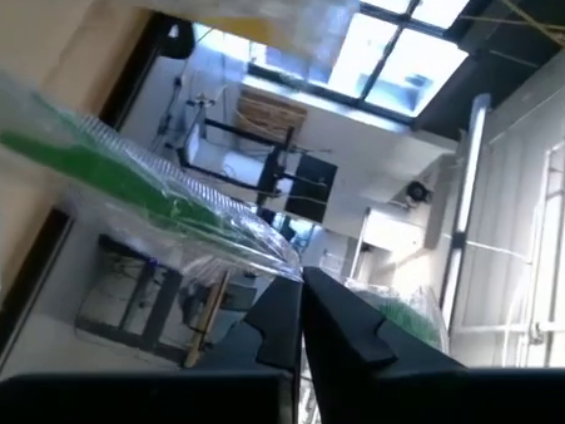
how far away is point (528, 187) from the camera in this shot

3675 mm

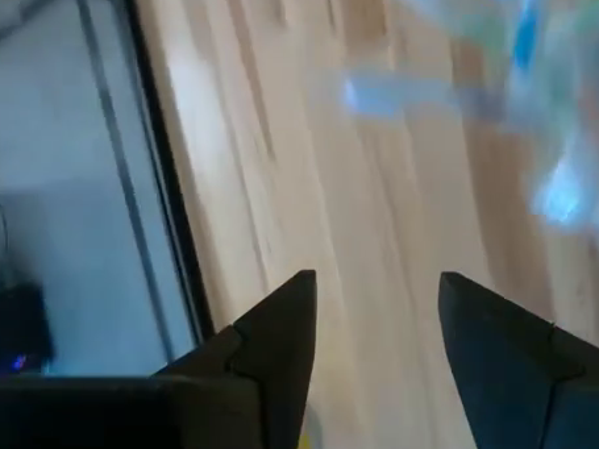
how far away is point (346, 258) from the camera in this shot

391 mm

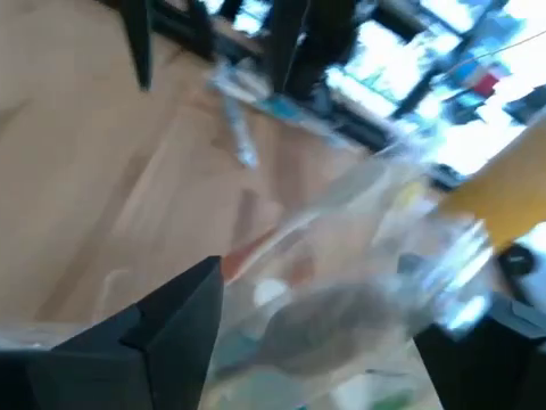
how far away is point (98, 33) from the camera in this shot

413 mm

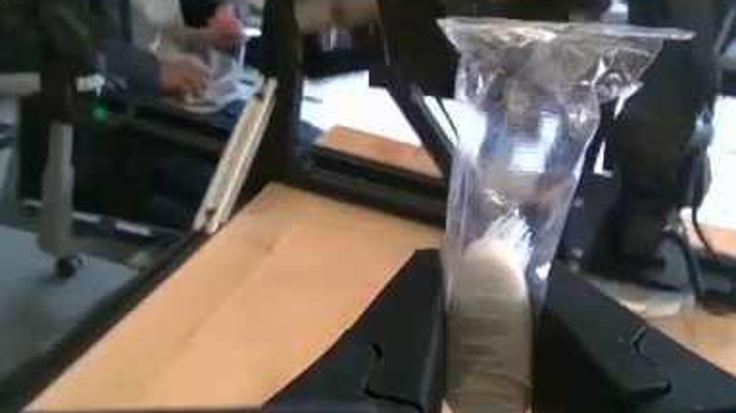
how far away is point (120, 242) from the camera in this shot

1287 mm

